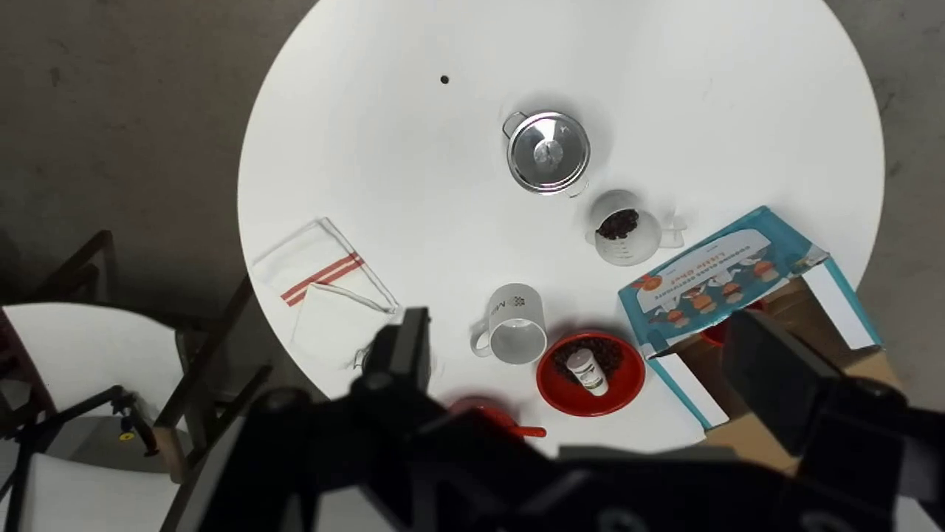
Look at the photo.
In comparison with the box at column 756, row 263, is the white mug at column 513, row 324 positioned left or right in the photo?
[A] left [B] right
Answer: [A]
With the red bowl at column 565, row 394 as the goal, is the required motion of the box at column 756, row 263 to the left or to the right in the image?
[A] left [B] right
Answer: [A]
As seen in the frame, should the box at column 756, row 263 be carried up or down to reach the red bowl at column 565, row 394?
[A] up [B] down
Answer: [B]
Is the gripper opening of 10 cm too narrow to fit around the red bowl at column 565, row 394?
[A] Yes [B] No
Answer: [A]
